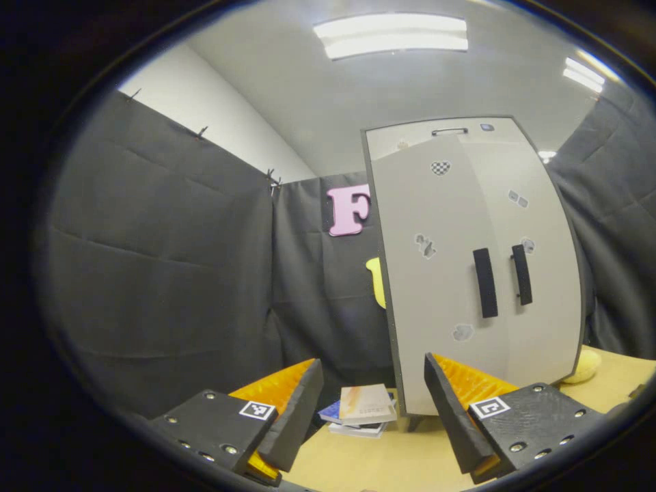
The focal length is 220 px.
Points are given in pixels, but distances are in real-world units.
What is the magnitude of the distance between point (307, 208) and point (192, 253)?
73.6 centimetres

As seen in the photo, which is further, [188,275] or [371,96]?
[371,96]

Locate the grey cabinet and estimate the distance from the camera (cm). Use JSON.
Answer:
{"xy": [475, 225], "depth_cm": 40.2}

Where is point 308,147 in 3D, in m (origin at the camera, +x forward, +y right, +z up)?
(2.615, -0.306, 1.468)

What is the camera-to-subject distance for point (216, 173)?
1.016 meters

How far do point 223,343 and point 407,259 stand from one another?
828mm

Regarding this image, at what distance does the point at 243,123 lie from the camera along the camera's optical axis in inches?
64.41

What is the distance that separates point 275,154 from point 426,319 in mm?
2265

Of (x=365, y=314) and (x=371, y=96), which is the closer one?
(x=365, y=314)

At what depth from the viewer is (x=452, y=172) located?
17.77 inches

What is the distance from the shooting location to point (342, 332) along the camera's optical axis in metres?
0.997

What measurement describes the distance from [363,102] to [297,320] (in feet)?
7.561

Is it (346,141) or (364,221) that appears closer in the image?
(364,221)

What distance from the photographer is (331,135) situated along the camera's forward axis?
238.2 cm

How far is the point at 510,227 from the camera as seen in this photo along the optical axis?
0.360 m

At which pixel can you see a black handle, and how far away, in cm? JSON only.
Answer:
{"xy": [484, 281], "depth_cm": 35.3}

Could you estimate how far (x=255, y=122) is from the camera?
71.24 inches

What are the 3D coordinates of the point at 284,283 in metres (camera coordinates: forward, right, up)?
(1.146, -0.238, -0.228)

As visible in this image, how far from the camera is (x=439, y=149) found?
48.2cm

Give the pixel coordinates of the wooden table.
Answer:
(373, 458)
